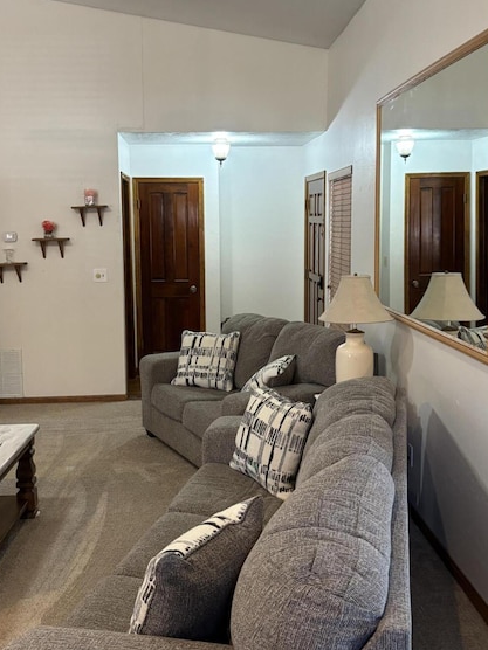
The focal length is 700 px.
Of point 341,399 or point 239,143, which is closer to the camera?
point 341,399

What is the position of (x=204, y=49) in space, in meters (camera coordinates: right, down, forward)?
(-0.32, -2.24, 5.62)

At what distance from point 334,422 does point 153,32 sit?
169 inches

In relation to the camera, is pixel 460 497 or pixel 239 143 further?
pixel 239 143

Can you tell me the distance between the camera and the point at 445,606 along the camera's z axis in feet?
8.96

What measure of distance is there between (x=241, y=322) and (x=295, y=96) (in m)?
2.10

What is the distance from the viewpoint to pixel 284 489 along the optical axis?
106 inches

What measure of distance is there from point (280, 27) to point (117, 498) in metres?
3.63

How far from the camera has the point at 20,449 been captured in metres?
3.33

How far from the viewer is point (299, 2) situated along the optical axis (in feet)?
15.2

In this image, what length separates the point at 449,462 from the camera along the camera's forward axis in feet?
9.92

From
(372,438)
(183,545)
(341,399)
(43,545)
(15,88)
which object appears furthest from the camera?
(15,88)

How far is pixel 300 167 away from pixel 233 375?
11.8 feet

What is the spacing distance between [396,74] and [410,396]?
1739 mm

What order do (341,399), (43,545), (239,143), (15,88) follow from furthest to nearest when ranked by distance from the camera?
(239,143)
(15,88)
(43,545)
(341,399)

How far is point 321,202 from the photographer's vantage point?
20.8 ft

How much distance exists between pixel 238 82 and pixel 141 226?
2.13 m

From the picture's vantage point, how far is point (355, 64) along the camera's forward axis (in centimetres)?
472

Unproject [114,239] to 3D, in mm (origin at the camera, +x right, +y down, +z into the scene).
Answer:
(-1093, -725, 5850)

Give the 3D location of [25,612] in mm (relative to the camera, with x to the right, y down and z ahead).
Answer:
(-847, 1111, 2721)

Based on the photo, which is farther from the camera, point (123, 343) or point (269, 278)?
point (269, 278)

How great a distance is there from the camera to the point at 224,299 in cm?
758

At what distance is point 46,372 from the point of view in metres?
5.94
